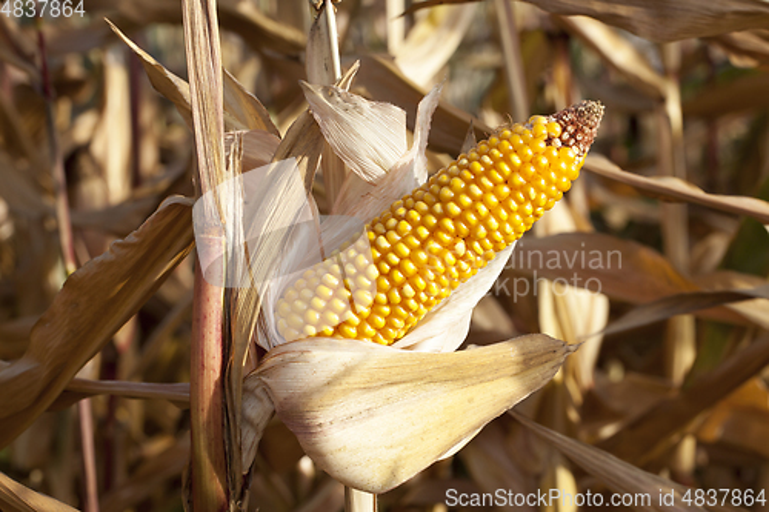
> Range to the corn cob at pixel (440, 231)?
38.9 cm, roughly.
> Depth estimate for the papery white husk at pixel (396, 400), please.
Somewhere near 37.5 cm.
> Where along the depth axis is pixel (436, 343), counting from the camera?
43.2 cm from the camera.
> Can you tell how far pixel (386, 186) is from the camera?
42.1 cm.
